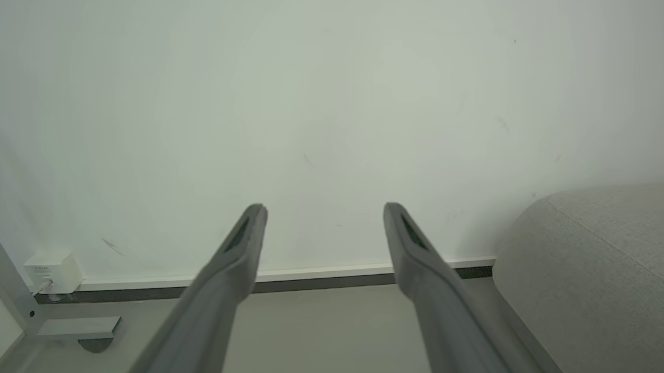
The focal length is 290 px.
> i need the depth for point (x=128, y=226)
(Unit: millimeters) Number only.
624
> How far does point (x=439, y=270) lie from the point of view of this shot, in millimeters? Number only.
76
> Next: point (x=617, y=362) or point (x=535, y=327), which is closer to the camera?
point (x=617, y=362)
